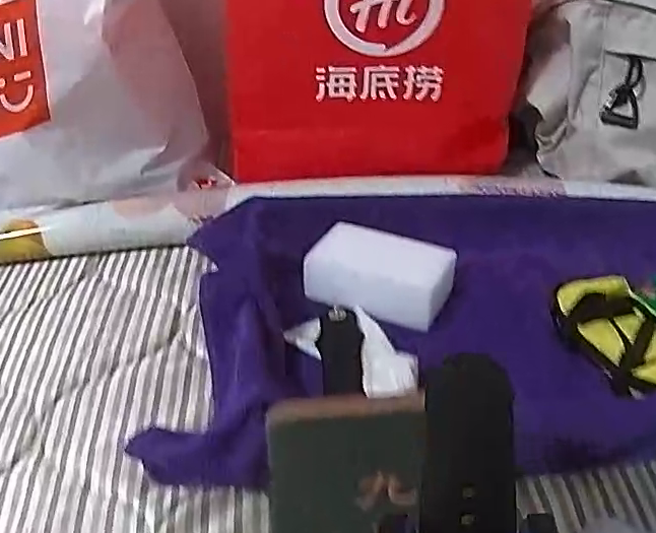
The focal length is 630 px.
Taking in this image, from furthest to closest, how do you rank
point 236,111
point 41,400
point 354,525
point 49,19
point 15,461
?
point 236,111
point 49,19
point 41,400
point 15,461
point 354,525

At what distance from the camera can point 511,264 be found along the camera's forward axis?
414 mm

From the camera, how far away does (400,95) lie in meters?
0.47

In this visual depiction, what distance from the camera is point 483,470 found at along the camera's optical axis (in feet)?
0.39

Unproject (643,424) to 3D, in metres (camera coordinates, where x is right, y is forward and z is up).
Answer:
(0.149, 0.263, -0.073)

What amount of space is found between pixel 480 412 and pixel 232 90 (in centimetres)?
38.7

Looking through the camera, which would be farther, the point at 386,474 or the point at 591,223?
the point at 591,223

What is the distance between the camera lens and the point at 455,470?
12.0 centimetres

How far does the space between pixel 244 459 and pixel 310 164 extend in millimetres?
293

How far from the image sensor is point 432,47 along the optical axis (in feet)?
1.47

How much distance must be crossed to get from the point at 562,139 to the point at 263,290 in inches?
12.43

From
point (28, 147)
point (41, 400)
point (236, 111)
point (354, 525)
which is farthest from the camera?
point (236, 111)

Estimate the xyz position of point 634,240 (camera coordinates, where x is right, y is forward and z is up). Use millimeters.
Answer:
(226, 427, 25)

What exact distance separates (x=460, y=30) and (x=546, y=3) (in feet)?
0.37

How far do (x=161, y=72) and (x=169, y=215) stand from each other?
0.11 m

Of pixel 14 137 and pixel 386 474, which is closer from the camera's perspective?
pixel 386 474

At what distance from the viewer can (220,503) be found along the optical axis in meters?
0.27

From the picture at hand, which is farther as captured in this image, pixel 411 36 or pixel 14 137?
pixel 411 36

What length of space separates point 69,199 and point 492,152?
332mm

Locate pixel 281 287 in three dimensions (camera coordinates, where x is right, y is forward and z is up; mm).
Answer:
(-27, 366, -12)

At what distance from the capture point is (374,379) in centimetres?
29.9

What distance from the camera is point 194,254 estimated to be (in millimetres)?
434

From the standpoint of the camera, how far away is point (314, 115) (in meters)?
0.48
